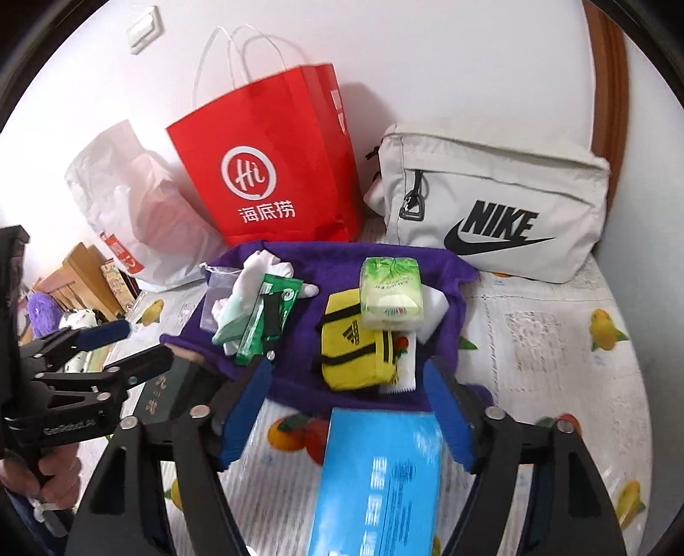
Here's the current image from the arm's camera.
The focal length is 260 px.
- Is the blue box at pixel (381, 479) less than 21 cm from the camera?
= Yes
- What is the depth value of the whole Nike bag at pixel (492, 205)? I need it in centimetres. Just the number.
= 25.8
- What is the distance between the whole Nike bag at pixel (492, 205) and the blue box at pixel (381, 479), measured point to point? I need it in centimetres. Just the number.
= 29.0
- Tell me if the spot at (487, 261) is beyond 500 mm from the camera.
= No
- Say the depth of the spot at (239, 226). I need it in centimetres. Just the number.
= 39.0
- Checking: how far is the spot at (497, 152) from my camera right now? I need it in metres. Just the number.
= 0.240
